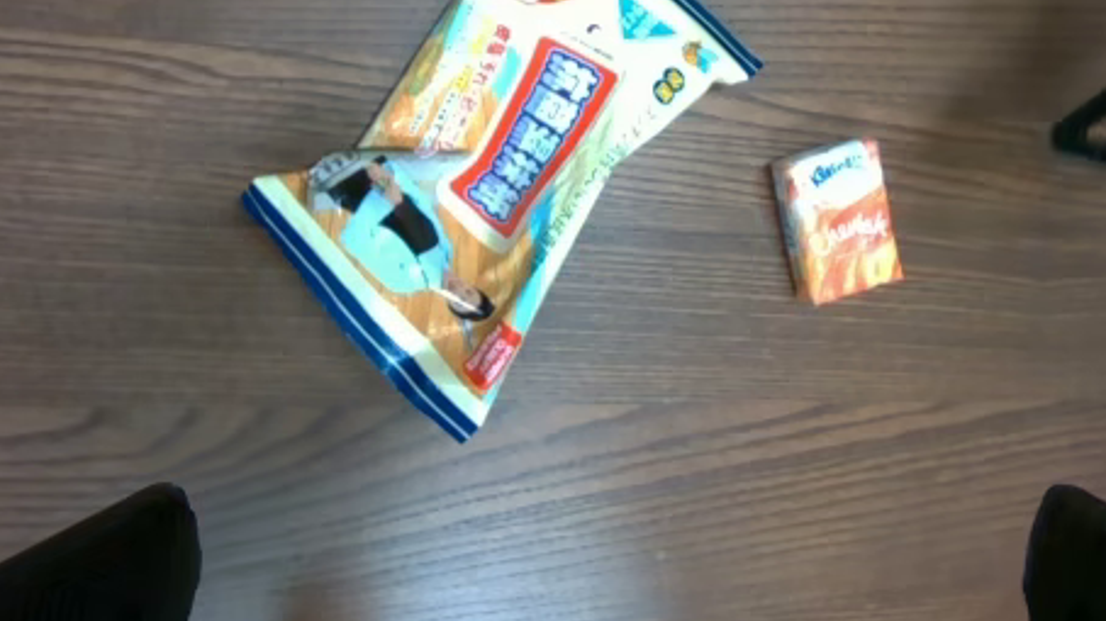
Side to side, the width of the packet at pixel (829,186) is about 56 mm.
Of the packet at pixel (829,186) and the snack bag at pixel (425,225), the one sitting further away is the packet.
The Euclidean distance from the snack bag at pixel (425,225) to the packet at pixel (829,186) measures 208 mm.
